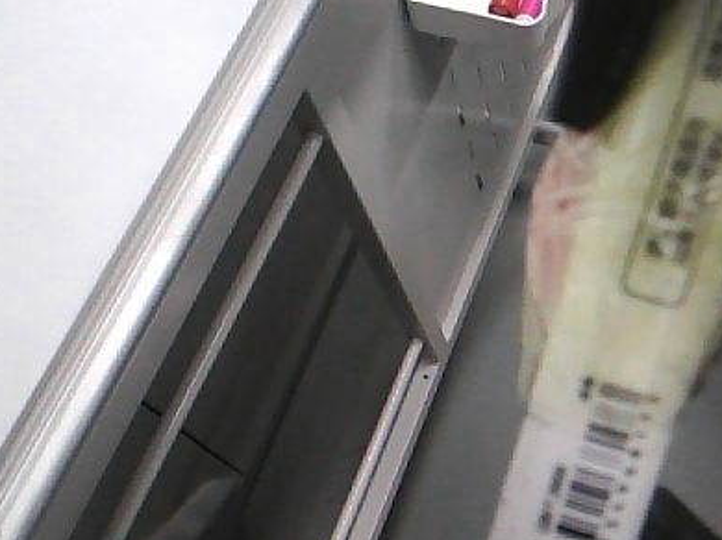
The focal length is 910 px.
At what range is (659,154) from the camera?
0.08 meters

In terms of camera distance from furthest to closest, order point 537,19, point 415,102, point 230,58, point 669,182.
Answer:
1. point 415,102
2. point 537,19
3. point 230,58
4. point 669,182

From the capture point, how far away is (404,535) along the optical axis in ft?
3.51

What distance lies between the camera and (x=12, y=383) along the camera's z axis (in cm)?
28.6

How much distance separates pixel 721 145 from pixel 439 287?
2.008ft

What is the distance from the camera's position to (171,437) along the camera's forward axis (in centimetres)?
41.0

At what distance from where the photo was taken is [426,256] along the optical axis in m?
0.65

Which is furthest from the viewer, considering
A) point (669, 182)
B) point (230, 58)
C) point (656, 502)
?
point (230, 58)

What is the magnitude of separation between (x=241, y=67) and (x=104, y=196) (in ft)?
0.24

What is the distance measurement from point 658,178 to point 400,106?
0.48 metres

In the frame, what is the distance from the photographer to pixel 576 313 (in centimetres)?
8.6

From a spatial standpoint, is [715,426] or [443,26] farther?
[715,426]

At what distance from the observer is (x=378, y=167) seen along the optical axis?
0.53m

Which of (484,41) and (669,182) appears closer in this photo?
(669,182)

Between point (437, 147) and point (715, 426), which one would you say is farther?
point (715, 426)

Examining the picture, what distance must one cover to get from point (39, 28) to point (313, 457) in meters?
0.89

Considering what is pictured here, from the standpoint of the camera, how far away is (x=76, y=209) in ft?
0.99

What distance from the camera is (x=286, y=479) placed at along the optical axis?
112.0 cm

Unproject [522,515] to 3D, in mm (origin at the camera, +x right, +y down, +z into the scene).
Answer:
(16, 24, 88)

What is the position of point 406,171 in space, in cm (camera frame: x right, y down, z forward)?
(2.9, -6.3, 57.7)

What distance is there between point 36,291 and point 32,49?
0.07 m

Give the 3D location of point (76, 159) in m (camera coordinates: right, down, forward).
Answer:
(-0.090, -0.035, 0.303)

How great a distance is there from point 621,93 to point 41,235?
243 millimetres
